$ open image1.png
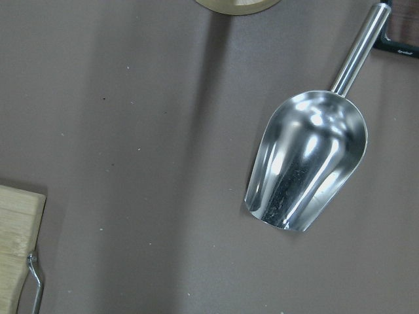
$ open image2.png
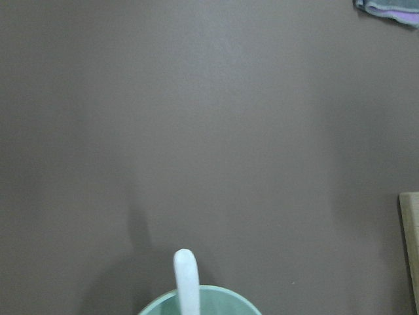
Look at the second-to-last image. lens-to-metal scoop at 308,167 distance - 0.302 metres
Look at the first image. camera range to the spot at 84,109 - 0.335 metres
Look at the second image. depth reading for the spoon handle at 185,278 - 0.225 metres
